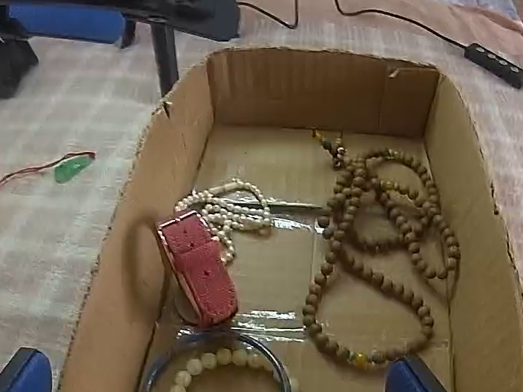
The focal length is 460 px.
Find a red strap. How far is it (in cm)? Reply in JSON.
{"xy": [196, 261], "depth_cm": 19.3}
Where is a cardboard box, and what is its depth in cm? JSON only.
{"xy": [241, 113], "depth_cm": 32.2}
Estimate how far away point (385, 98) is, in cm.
28.7
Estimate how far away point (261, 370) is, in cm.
20.9
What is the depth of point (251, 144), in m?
0.312
